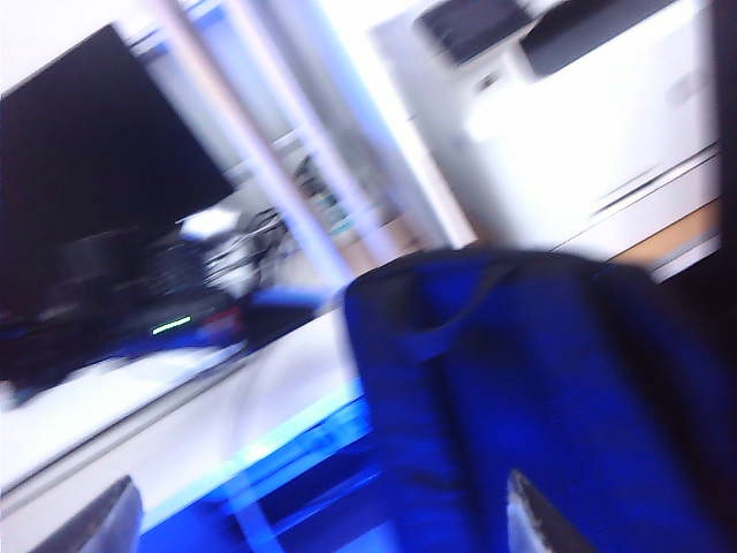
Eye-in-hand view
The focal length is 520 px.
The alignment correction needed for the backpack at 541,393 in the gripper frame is 128 millimeters to the right and 197 millimeters down.
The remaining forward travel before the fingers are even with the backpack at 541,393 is 227 millimeters.
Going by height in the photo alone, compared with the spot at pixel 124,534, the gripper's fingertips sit higher.
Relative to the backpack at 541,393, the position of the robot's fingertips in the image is lower.
